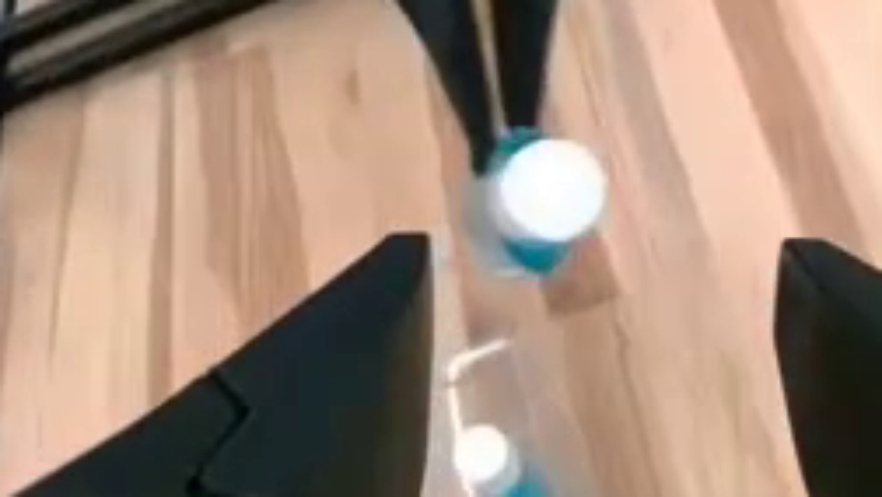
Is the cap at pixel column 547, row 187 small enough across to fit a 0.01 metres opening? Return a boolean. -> False
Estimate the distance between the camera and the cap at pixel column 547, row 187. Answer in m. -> 0.244 metres
